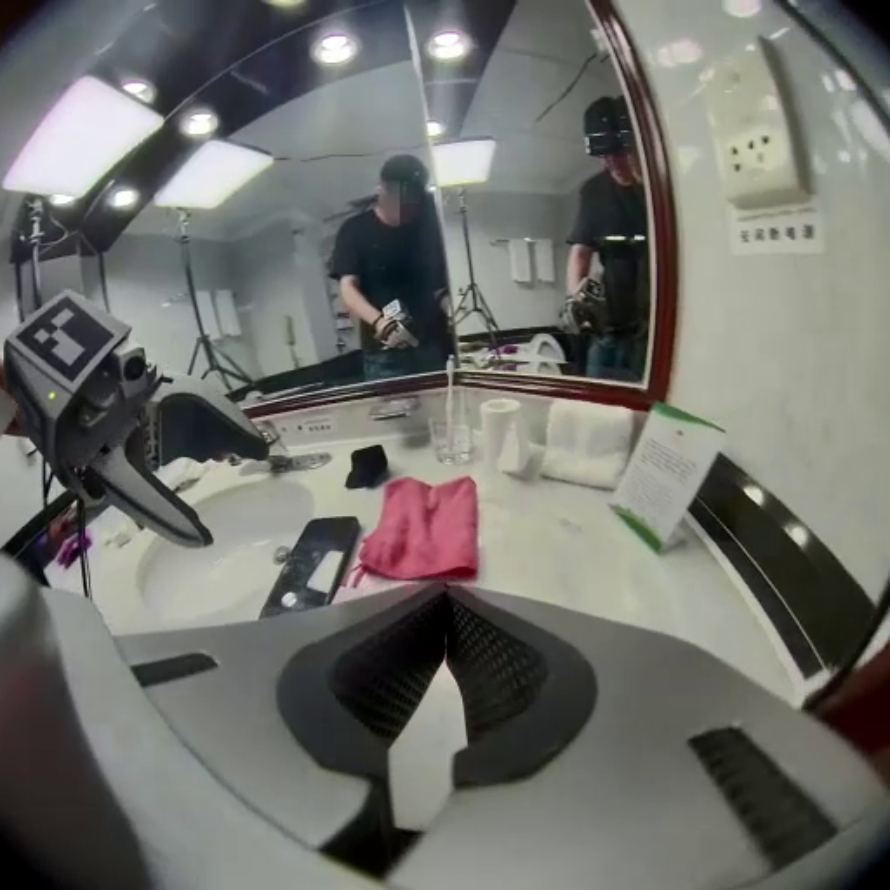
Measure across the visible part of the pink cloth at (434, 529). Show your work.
Actual span ≈ 12.7 cm
Endpoints: (373, 531), (477, 528)
Span in pixels = √((477 − 373)² + (531 − 528)²) = 104 px
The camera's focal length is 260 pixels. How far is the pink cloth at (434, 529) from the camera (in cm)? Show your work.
Distance from the camera = focal length × actual span / span in pixels = 260 × 12.7 / 104 = 31.8 cm
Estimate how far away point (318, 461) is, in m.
0.550
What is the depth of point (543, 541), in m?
0.288
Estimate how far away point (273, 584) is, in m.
0.250
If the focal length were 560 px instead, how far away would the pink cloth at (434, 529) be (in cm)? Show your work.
Distance from the camera = focal length × actual span / span in pixels = 560 × 12.7 / 104 = 68.4 cm
